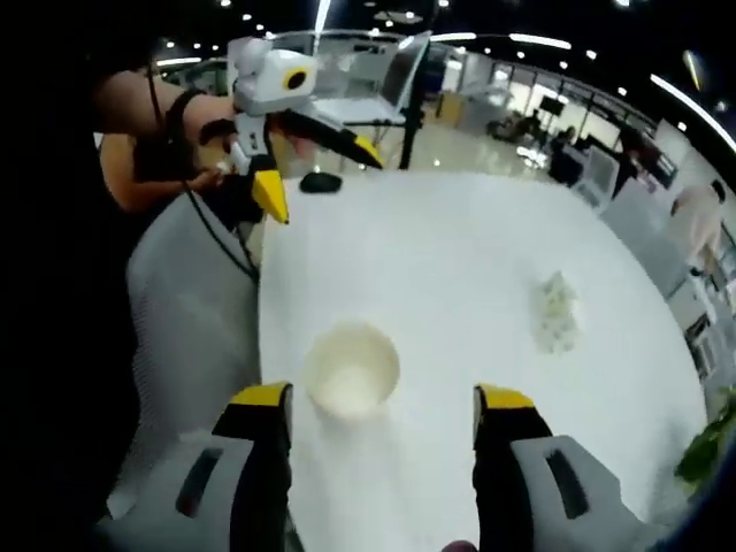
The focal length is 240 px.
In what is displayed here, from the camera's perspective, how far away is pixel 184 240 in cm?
22.2

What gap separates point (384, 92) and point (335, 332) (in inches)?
29.65

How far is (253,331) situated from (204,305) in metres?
0.087

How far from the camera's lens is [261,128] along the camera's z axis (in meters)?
0.182

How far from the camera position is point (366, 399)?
0.497 feet

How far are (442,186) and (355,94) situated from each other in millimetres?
5533

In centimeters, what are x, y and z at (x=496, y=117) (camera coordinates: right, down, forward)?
(244.0, -339.6, 385.5)

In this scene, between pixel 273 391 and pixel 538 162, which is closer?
pixel 273 391

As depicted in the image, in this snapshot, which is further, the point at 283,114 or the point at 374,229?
the point at 374,229

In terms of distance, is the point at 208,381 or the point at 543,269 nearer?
the point at 208,381

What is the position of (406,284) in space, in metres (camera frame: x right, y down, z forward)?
(0.039, 0.007, 0.355)

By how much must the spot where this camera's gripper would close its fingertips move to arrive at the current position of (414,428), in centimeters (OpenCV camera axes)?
(2.6, 10.1, 9.5)

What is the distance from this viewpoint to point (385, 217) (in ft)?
1.524

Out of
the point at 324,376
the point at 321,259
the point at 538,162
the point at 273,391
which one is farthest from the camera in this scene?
the point at 538,162

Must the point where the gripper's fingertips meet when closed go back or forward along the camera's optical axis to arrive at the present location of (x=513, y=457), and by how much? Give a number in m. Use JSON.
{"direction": "back", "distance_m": 0.077}

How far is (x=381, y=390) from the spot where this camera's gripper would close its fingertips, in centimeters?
3.7

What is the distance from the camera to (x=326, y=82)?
4069mm

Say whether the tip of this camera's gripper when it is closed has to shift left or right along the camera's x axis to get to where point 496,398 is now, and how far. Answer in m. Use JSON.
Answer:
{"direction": "right", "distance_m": 0.039}

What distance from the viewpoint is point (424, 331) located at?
1.003 feet

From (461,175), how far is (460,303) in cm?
49.0

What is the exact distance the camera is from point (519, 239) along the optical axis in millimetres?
472

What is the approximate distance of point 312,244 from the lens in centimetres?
39.7

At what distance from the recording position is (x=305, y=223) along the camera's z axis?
1.426ft

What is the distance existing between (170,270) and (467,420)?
369 mm

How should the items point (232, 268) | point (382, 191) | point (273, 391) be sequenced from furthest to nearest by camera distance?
point (382, 191), point (232, 268), point (273, 391)

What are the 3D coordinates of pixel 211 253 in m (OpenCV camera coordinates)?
(-0.221, -0.035, 0.265)

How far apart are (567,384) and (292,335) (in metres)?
0.394
